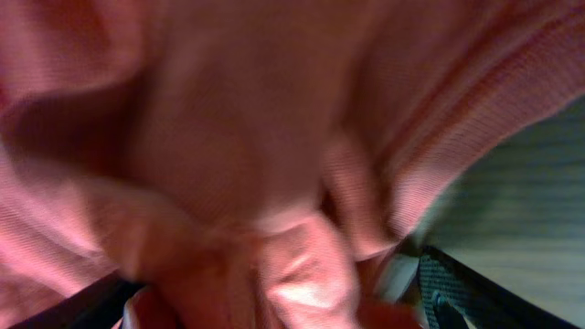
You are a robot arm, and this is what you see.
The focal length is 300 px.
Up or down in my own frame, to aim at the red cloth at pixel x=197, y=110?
up

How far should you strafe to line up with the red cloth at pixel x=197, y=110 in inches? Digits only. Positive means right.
-0.9

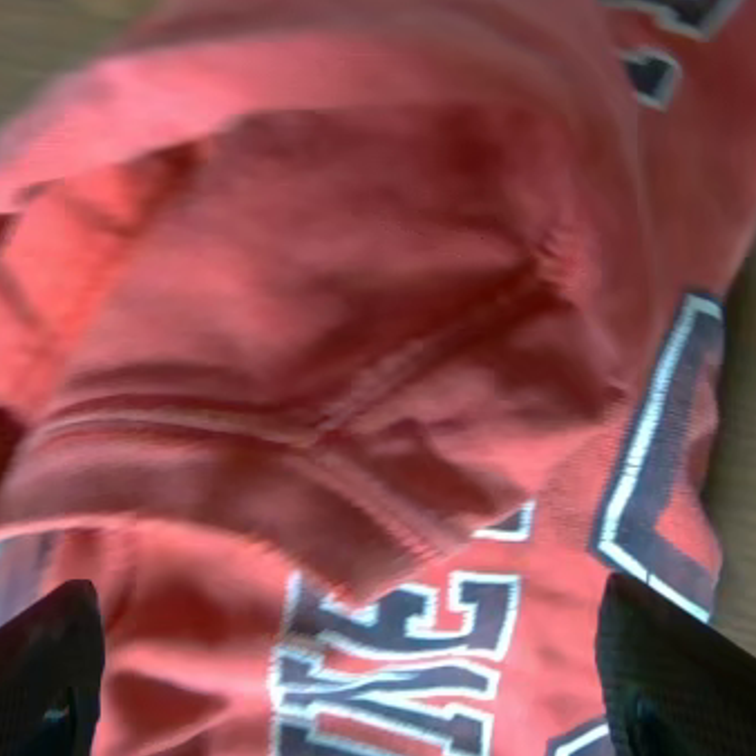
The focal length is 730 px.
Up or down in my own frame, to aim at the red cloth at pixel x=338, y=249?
up

